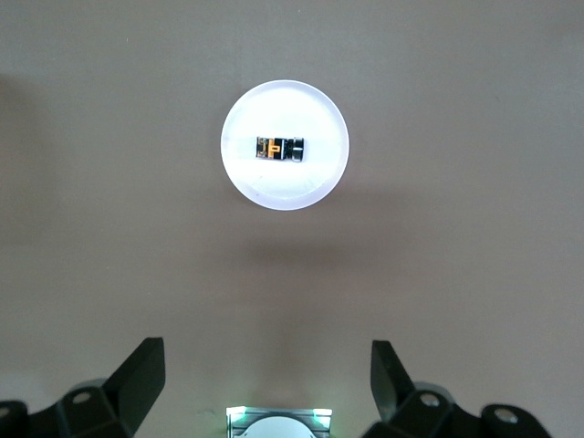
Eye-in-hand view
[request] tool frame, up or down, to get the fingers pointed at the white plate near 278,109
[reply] up
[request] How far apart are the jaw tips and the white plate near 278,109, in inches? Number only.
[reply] 16.2
